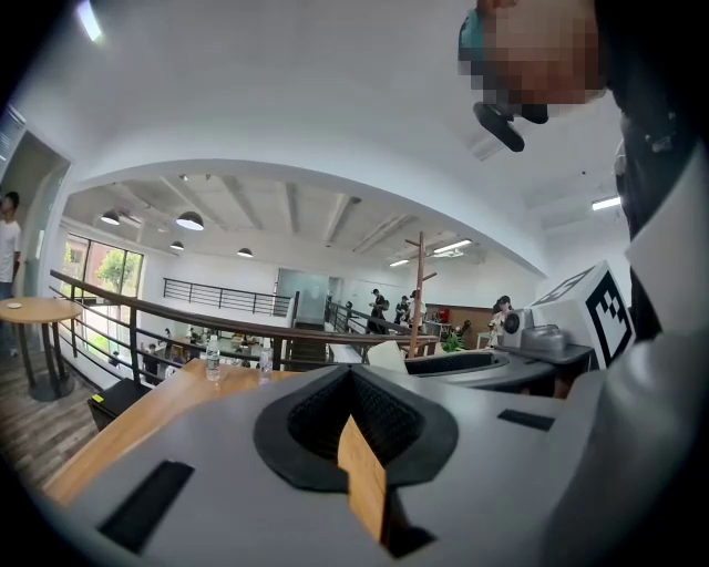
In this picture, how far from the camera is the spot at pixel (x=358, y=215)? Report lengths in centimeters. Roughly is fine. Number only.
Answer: 422
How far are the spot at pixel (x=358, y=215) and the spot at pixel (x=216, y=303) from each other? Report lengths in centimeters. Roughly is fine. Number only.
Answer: 546
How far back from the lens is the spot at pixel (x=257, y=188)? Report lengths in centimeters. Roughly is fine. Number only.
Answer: 336
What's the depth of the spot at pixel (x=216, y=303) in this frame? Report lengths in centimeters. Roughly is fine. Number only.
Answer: 481
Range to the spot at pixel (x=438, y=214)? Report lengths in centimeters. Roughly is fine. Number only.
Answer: 134
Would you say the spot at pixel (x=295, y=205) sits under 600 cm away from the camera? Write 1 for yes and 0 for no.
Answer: 1
